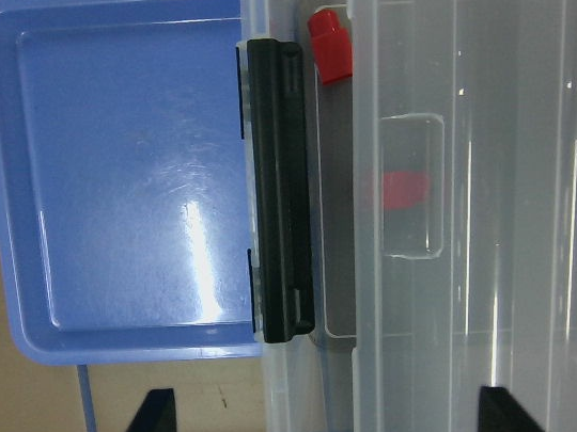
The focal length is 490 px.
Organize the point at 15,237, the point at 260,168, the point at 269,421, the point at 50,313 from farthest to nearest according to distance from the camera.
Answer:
the point at 50,313 → the point at 15,237 → the point at 269,421 → the point at 260,168

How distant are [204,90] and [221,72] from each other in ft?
0.075

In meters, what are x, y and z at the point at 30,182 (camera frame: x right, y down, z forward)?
(-0.243, -0.031, 0.466)

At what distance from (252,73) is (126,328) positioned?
0.313 metres

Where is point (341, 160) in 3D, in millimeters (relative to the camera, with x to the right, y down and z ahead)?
(49, -51, 455)

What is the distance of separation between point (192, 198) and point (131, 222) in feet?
0.206

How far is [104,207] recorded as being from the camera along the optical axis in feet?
1.542

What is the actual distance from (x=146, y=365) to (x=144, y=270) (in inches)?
3.83

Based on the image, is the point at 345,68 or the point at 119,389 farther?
the point at 119,389

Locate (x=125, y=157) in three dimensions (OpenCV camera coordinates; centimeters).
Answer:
(-15.2, -5.5, 46.3)

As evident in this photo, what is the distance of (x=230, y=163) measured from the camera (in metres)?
0.461

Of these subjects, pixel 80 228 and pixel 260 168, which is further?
pixel 80 228

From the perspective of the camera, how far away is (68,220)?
473 millimetres

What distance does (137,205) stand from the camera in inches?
18.47

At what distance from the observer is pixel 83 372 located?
0.495 meters

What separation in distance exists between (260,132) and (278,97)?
0.023 meters

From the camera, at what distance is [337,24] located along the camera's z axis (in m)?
0.412

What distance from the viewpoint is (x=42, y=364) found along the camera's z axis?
47.0 centimetres

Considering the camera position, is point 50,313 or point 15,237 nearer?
point 15,237

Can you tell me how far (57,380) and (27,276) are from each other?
4.47 inches

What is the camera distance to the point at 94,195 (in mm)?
469

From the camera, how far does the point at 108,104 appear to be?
1.498ft

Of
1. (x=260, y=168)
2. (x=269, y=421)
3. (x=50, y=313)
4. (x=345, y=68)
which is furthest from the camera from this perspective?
(x=50, y=313)
